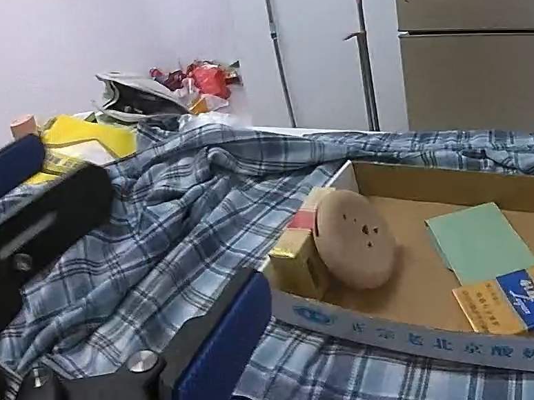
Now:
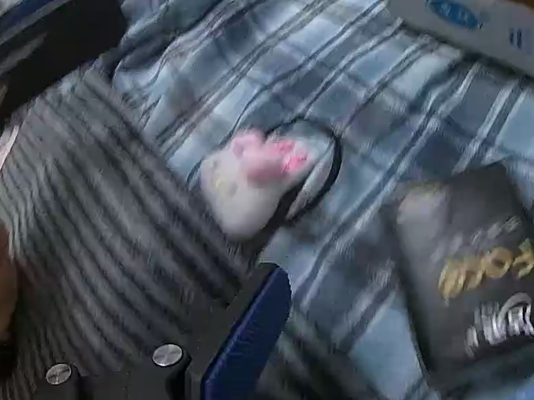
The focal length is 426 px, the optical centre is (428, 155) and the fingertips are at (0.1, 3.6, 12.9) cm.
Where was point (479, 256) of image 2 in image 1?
out of view
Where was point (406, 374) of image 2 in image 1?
out of view
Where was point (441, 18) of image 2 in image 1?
[305, 318]
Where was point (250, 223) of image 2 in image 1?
out of view
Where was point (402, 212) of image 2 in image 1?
out of view
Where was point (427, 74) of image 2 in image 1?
[305, 357]
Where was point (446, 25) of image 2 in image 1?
[309, 322]
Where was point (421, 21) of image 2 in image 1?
[291, 320]
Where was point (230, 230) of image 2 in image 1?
out of view
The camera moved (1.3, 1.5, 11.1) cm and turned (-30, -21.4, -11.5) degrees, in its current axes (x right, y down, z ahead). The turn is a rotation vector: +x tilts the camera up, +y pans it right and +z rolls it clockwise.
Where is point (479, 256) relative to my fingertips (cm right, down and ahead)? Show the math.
Match in image 1: out of view, so can't triangulate
Estimated depth ≈ 12.4 cm
Right of the camera = (x - centre x) × depth / focal length = (479 - 428) × 12.4 / 426 = 1.5 cm
Down from the camera = (y - centre y) × depth / focal length = (256 - 155) × 12.4 / 426 = 2.9 cm
From the fingertips = (right, down, depth) - fingertips = (1.5, 2.9, 12.4) - (0.1, 3.6, 12.9) = (1.4, -0.7, -0.5) cm
Between the fingers? yes
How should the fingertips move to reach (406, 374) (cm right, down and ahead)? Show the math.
Match in image 1: out of view, so can't triangulate
Estimated depth ≈ 12.6 cm
Right of the camera ≈ -0.7 cm
Down from the camera ≈ 7.2 cm
From the fingertips = (right, down, depth) - fingertips = (-0.7, 7.2, 12.6) - (0.1, 3.6, 12.9) = (-0.8, 3.6, -0.3) cm
Between the fingers? no
